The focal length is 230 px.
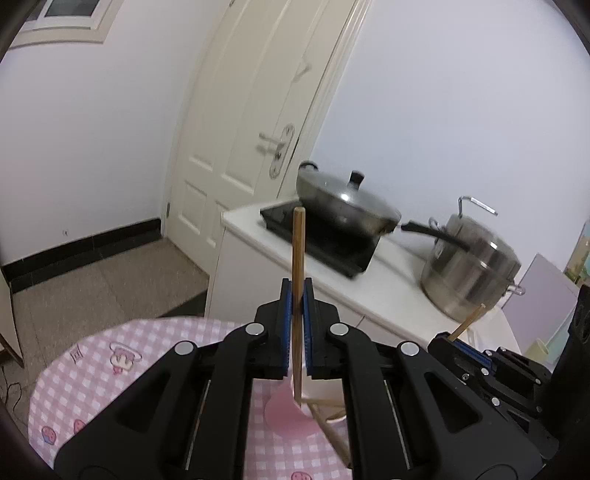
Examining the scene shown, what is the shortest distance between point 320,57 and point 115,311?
156.7 centimetres

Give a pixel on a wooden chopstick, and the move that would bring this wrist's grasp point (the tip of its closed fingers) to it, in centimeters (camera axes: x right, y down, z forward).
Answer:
[298, 259], offset (0.1, -2.0, -2.5)

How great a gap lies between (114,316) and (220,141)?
109.5 cm

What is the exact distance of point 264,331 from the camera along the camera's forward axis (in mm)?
78

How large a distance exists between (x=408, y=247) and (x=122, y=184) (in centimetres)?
163.1

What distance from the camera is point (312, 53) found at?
0.796m

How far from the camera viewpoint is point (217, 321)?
35.0cm

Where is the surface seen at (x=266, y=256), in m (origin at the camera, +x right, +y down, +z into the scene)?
(-0.066, 0.062, 0.500)

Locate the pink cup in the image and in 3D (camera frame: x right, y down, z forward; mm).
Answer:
[284, 408], at (-13, 191, 185)

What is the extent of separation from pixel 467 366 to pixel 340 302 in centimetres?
35.2

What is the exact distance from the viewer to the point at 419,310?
47.0cm

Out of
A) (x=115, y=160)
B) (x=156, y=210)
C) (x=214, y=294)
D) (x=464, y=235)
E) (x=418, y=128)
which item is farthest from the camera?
(x=156, y=210)

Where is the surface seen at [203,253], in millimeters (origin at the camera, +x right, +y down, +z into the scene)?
(-603, 169, 1389)

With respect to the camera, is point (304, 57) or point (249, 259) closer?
point (249, 259)

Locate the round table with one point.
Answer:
[89,373]

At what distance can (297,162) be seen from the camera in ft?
3.109

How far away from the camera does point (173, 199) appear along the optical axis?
1.429 metres

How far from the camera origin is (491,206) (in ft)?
2.064

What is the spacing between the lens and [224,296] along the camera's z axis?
0.600 metres

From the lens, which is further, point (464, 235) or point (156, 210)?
point (156, 210)
